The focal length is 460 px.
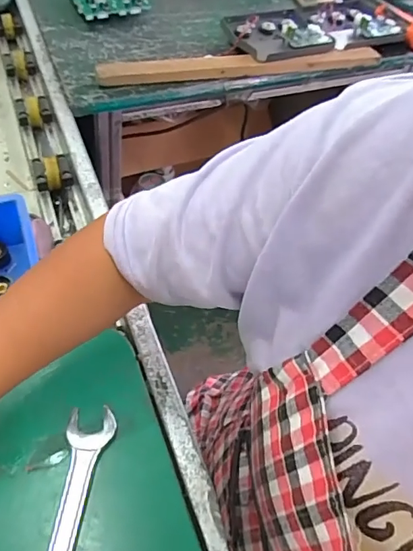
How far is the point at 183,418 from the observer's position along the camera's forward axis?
16.67 inches

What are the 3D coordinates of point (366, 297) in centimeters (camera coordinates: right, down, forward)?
(7.2, 0.9, 22.5)

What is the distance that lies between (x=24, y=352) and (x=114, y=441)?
0.389ft

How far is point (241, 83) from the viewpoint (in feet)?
2.485

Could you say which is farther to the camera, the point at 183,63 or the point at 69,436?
the point at 183,63

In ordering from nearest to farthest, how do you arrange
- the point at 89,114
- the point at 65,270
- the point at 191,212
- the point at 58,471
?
1. the point at 191,212
2. the point at 65,270
3. the point at 58,471
4. the point at 89,114

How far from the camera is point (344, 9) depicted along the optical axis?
0.893 metres

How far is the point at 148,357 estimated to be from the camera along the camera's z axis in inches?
17.63

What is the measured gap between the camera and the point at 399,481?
21.9cm

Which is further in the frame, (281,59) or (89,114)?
(281,59)

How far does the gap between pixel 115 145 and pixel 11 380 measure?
0.553 m

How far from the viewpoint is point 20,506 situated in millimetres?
359

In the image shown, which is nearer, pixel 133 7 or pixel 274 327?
pixel 274 327

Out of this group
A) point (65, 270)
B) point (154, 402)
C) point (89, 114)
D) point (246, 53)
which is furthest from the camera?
point (246, 53)

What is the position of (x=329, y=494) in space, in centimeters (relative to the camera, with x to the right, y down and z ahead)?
(5.4, 9.9, 22.9)

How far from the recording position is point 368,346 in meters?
0.228

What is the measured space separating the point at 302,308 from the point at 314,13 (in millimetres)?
827

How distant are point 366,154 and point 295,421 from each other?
0.139 m

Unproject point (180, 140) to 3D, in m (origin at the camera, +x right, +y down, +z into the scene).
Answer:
(-0.070, -0.345, 1.147)

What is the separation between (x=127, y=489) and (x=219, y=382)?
202 mm

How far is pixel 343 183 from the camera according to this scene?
0.214 m

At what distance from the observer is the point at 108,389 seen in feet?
1.381

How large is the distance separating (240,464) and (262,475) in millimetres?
101
